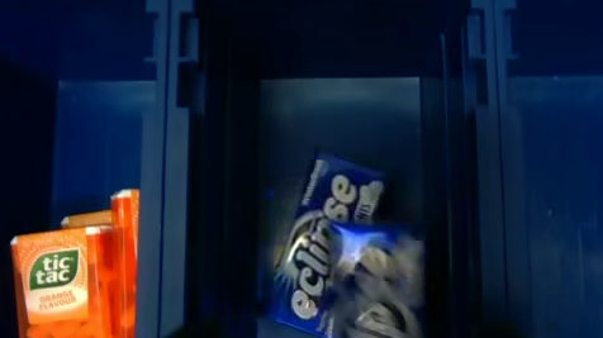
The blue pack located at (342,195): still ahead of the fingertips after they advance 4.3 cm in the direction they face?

Yes.

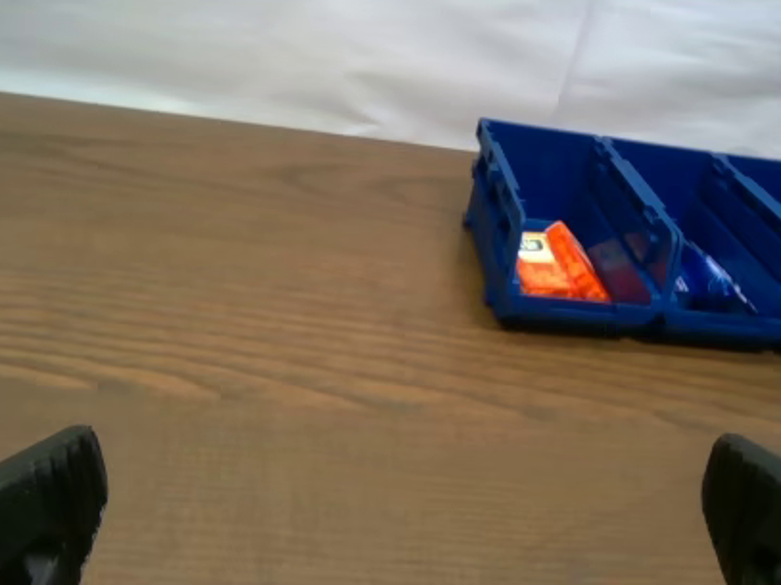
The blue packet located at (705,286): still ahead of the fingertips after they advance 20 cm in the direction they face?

Yes.

